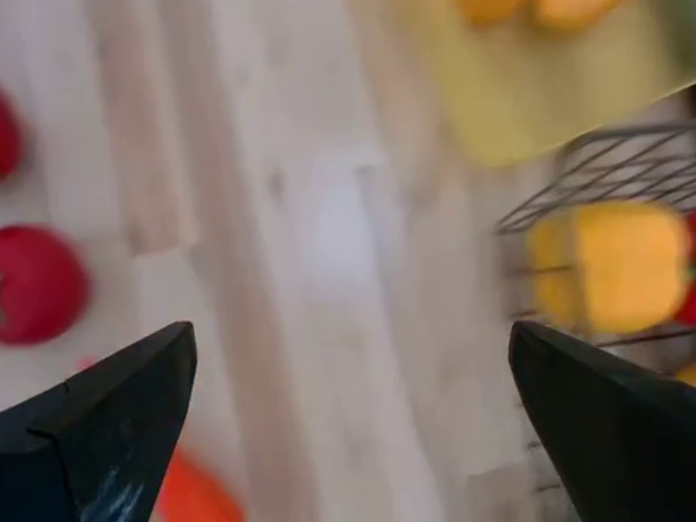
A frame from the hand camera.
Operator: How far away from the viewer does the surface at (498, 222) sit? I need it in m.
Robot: Roughly 0.328 m.
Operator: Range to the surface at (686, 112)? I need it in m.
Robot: Roughly 0.355 m.
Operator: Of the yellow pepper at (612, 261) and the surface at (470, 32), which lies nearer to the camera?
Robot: The yellow pepper at (612, 261).
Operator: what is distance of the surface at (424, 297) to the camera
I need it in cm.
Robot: Roughly 31.6 cm.
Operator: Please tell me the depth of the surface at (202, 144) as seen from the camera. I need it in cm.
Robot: Roughly 30.4 cm.
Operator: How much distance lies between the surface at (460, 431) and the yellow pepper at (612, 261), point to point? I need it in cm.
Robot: Roughly 13.9 cm.
